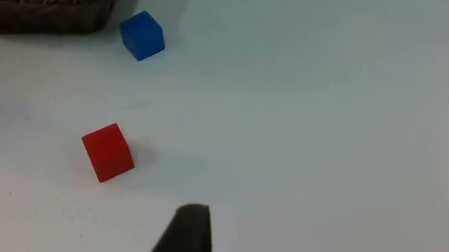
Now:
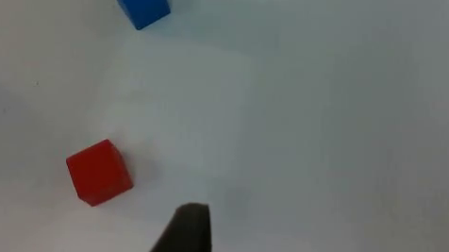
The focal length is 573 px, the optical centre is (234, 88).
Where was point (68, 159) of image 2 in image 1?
[84, 137]
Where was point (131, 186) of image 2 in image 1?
[134, 166]
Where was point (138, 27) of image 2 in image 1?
[138, 59]
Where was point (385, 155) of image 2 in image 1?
[339, 136]
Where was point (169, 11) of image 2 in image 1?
[164, 48]
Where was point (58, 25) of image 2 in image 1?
[75, 60]
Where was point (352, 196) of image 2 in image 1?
[315, 166]
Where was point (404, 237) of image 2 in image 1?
[359, 192]
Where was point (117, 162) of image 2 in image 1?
[125, 139]
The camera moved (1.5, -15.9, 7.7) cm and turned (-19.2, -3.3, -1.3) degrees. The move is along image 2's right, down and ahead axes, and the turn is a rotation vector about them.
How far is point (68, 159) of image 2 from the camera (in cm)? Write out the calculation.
In image 1: (84, 137)
Lens distortion: small
Corrected for the turn = (84, 137) rotated by (19.2, 3.3, 1.3) degrees = (116, -61)
Disparity in y = -61 - 159 = -220 px
Pixels from centre = -61 - 88 = -149 px
Depth = (focal length * move down - pixels from centre * move ahead) / disparity = (573 * (-15.9) - (-149) * 7.7) / (-220) = (-9110.7 - (-1147.3)) / (-220) = -7963.4 / (-220) = 36.2 cm
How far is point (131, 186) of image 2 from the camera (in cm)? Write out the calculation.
In image 1: (134, 166)
Lens distortion: small
Corrected for the turn = (134, 166) rotated by (19.2, 3.3, 1.3) degrees = (168, -30)
Disparity in y = -30 - 186 = -216 px
Pixels from centre = -30 - 88 = -118 px
Depth = (focal length * move down - pixels from centre * move ahead) / disparity = (573 * (-15.9) - (-118) * 7.7) / (-216) = (-9110.7 - (-908.6)) / (-216) = -8202.1 / (-216) = 38.0 cm
